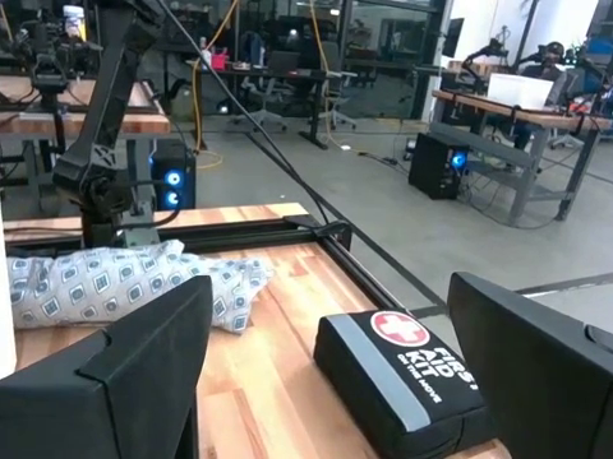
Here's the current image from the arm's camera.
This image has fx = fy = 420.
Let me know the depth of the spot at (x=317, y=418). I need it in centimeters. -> Looks like 42.7 cm.
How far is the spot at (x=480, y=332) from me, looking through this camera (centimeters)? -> Roughly 9.2 cm from the viewpoint.
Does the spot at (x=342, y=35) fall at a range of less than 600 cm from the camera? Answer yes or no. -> Yes
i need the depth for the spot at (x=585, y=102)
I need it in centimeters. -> Looks like 303.2 cm.
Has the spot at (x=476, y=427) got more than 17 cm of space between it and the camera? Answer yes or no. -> Yes
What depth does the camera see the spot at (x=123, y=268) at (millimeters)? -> Somewhere near 496 mm.
